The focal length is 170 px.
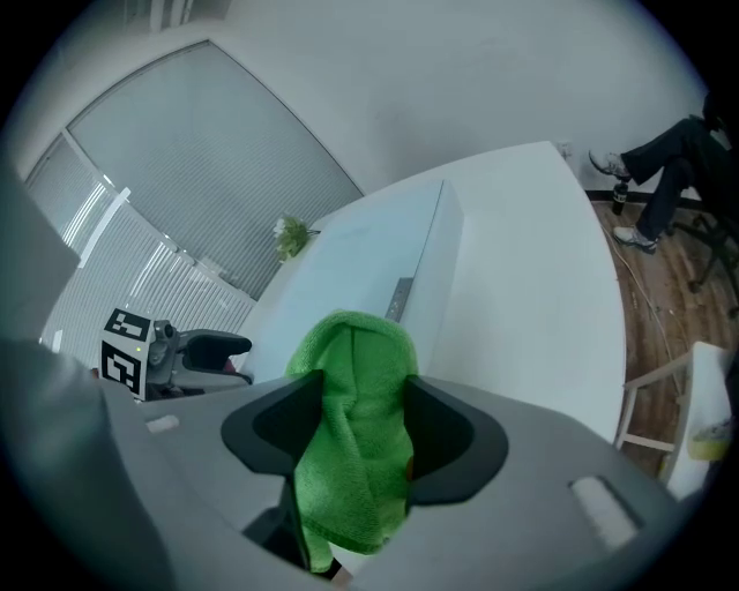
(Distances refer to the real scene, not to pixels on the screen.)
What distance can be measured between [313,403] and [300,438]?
18 mm

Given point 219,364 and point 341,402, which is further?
point 219,364

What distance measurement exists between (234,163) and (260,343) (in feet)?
3.25

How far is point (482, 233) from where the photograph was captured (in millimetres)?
174

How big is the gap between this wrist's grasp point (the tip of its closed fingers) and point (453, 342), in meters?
0.09

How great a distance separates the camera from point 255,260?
0.79 metres

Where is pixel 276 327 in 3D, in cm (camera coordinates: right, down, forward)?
(-12.5, 4.9, 22.1)

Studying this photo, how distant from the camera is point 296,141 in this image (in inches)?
32.75

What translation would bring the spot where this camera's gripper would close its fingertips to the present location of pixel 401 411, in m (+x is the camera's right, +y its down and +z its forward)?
(0.025, 0.013, -0.023)

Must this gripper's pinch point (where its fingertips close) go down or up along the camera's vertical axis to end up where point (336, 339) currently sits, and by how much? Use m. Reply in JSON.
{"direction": "up", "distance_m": 0.026}

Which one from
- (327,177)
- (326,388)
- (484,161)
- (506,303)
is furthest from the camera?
(327,177)

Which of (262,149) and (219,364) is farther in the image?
(262,149)

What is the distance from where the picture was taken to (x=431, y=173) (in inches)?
12.58

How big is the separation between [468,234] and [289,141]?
1.20 m

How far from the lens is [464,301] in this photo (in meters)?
0.15

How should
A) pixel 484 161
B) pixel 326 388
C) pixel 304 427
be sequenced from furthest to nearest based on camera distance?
pixel 484 161 > pixel 326 388 > pixel 304 427

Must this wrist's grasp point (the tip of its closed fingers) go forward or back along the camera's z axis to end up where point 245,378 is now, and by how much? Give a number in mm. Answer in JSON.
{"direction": "forward", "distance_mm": 61}

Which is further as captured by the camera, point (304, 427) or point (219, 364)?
point (219, 364)

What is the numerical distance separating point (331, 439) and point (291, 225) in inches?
23.10

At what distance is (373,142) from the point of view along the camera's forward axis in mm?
890

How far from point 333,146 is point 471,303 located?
1305 mm

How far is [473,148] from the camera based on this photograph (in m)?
0.74

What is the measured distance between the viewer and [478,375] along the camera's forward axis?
11.1 cm

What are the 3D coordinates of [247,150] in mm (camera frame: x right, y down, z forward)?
(-643, -754, 666)

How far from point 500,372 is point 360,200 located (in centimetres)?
52.0

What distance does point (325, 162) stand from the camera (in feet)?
3.22

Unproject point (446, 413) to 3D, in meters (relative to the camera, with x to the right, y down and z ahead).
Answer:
(0.028, 0.044, 0.052)
